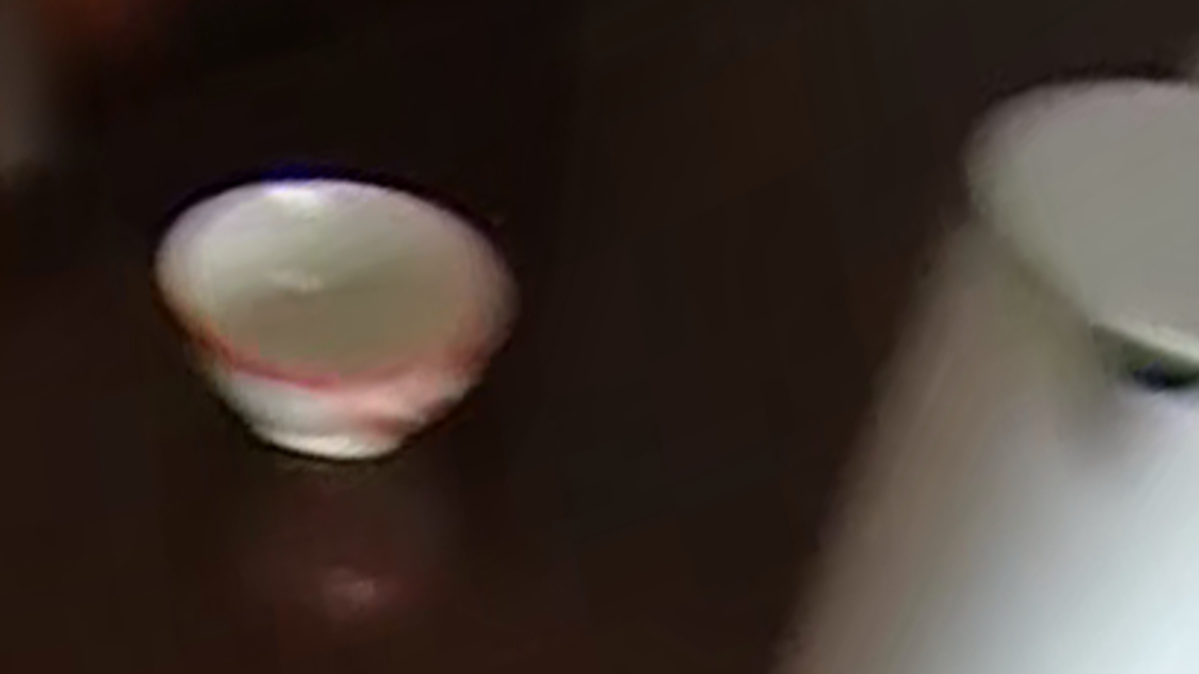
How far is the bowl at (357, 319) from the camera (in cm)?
88.7
